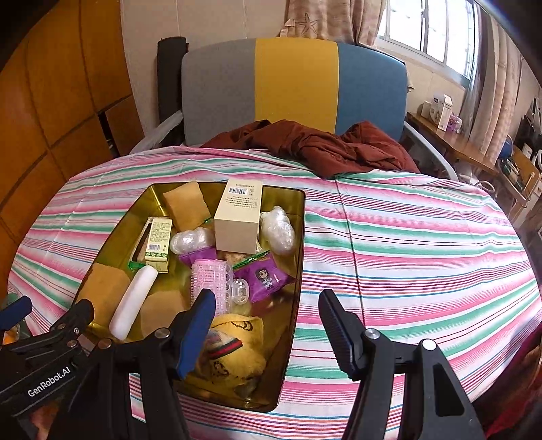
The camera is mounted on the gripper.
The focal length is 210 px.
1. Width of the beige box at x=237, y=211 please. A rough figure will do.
Best guess: 2 inches.
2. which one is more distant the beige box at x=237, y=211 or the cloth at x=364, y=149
The cloth, I'd say.
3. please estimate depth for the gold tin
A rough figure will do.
Roughly 7 inches from the viewpoint.
